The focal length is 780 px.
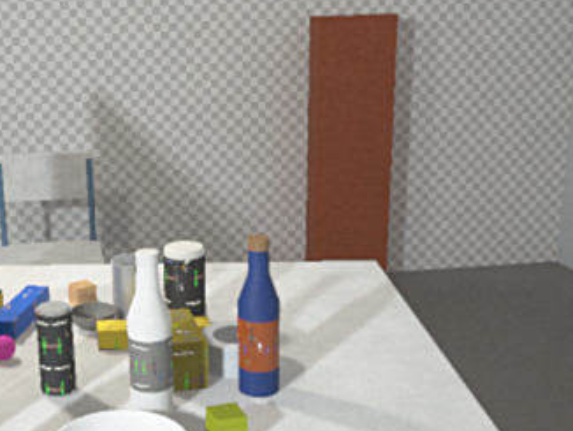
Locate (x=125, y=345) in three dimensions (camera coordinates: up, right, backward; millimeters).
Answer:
(-220, -267, -1273)

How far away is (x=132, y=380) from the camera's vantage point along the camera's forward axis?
1.051 metres

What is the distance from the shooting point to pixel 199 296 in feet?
4.398

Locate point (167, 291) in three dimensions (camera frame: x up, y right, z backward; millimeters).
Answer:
(-134, -205, -1336)

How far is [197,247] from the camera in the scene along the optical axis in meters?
1.340

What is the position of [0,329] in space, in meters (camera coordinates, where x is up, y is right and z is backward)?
(-0.201, -0.489, -1.282)

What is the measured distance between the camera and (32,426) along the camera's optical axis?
40.07 inches

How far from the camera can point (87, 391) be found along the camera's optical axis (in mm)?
1125

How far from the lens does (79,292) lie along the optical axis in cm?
144.0

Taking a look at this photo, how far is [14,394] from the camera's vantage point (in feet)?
3.616

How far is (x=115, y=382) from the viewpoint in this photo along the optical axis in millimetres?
1157

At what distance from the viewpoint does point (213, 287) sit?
5.203 ft
